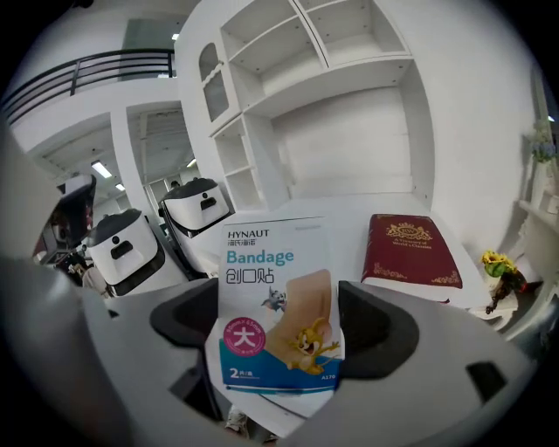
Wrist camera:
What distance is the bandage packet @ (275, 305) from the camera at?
I'd say 7 cm.
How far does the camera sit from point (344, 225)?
I'd estimate 39 cm.
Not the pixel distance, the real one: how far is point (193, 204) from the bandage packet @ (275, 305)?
About 117 cm.
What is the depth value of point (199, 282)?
7 cm.
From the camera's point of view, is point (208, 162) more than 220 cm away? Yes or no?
no
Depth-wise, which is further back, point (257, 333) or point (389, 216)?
Point (389, 216) is further away.
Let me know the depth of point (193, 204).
The camera is 99 cm from point (193, 204).
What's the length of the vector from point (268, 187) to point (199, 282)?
Close to 63 cm.
